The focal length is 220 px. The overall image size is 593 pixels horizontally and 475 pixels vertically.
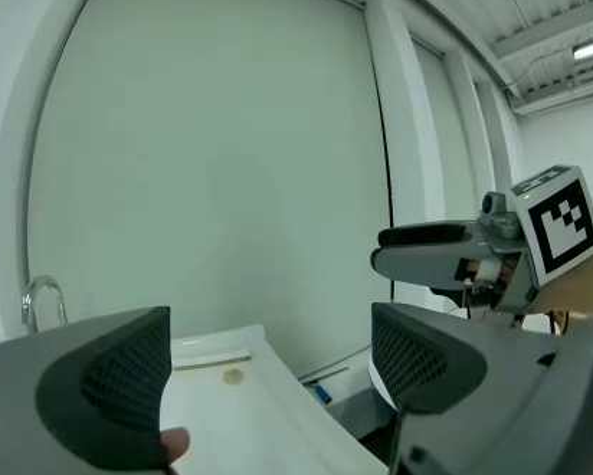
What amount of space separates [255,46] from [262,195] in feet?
2.100

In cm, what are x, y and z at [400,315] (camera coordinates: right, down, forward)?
(3.8, 3.0, 7.6)

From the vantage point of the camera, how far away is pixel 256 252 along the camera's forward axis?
0.762 metres

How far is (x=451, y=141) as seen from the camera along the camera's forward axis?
4.342 feet

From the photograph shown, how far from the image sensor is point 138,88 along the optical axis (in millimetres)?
516

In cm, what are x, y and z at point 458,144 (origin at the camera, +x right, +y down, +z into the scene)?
(127.6, -67.3, 138.3)

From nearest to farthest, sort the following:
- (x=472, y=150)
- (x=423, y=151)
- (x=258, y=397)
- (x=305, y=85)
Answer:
1. (x=258, y=397)
2. (x=305, y=85)
3. (x=423, y=151)
4. (x=472, y=150)

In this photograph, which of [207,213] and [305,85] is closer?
[207,213]

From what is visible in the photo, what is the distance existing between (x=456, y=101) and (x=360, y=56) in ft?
3.647

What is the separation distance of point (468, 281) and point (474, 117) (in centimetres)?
200.3

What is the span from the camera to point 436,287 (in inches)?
6.49

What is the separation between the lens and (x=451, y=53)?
128.5cm

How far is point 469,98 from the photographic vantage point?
4.267 ft

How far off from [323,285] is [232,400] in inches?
22.30

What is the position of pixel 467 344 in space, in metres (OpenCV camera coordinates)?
(0.045, 0.030, 0.049)

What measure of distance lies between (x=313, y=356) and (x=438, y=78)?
2.097 metres

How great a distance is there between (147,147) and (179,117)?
148mm

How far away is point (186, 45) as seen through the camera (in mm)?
560

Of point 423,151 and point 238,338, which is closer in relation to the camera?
point 238,338

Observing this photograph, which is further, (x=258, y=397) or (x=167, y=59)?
(x=167, y=59)

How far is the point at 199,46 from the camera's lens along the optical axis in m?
0.582

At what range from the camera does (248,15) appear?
0.645 meters

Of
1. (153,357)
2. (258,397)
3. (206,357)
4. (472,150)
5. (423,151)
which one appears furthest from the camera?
(472,150)
